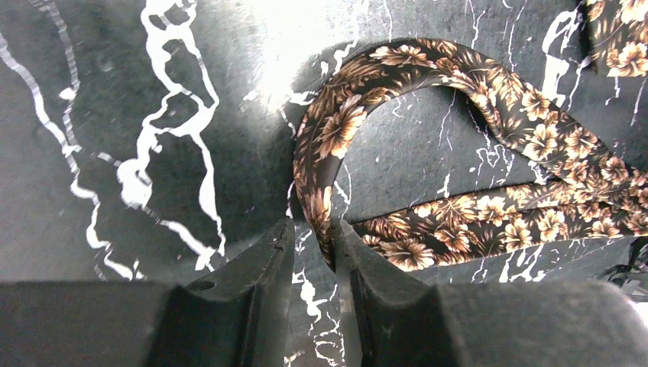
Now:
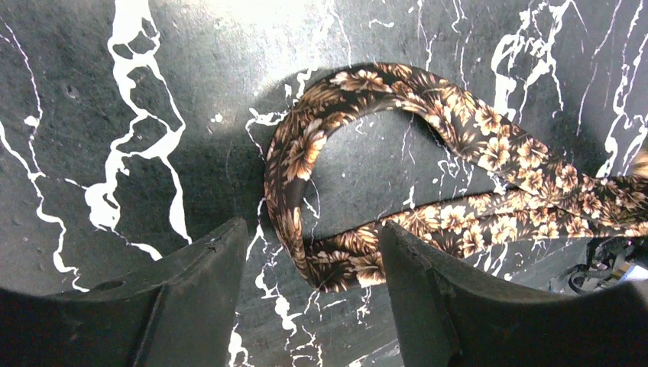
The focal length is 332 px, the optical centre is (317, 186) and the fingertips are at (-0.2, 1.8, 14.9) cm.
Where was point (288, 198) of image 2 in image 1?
[320, 176]
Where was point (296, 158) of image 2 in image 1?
[330, 135]
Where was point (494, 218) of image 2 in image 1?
[539, 212]
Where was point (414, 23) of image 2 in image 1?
out of view
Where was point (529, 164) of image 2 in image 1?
[577, 154]
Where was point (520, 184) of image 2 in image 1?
[565, 176]
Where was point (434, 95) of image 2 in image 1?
[479, 75]
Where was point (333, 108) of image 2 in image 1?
[374, 83]
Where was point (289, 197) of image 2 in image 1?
[321, 176]
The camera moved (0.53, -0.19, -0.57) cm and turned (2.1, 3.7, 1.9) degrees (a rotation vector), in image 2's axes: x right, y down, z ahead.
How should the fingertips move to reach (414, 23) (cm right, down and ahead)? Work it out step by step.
In image 1: out of view, so can't triangulate
Depth ≈ 15.5 cm
Right of the camera = (x - centre x) · depth / focal length = (414 - 317) · 15.5 / 332 = 4.5 cm
Down from the camera = (y - centre y) · depth / focal length = (23 - 186) · 15.5 / 332 = -7.6 cm
Offset = (right, down, depth) - fingertips = (4.5, -7.6, 15.5) - (-0.2, 1.8, 14.9) = (4.7, -9.4, 0.6) cm
If I closed now, would that point be between the fingertips? no
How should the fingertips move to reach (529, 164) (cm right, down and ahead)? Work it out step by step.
In image 1: (577, 154)
Lens distortion: small, but the parallax is too slight for a reliable depth
Depth ≈ 22.3 cm
Right of the camera ≈ 14.4 cm
Down from the camera ≈ -1.5 cm
Offset = (right, down, depth) - fingertips = (14.4, -1.5, 22.3) - (-0.2, 1.8, 14.9) = (14.6, -3.3, 7.4) cm
If I closed now, would that point be between the fingertips? no
